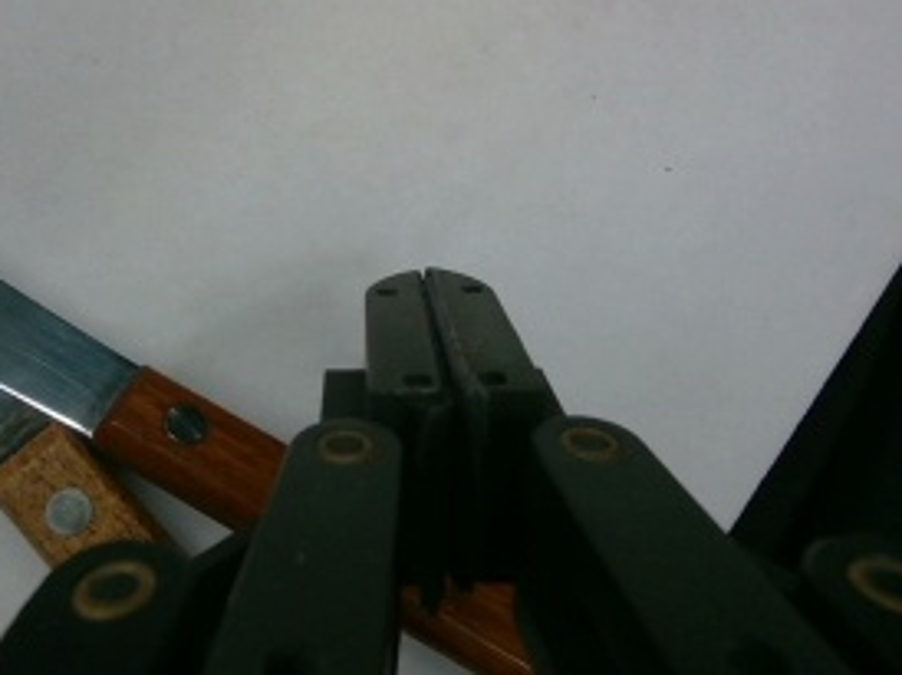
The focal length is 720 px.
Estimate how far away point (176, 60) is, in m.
0.121
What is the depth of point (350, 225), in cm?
12.1
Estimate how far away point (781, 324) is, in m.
0.133
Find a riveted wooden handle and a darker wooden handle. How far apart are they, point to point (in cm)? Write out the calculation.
Riveted wooden handle: pixel (70, 508), depth: about 9.1 cm
Darker wooden handle: pixel (169, 432), depth: about 8.6 cm
Difference in the image plane: about 1.8 cm
Depth difference = 9.1 - 8.6 = 0.5 cm
Straight-line distance = sqrt(difference in the image plane^2 + depth difference^2) = sqrt(1.8^2 + 0.5^2) = 1.9 cm
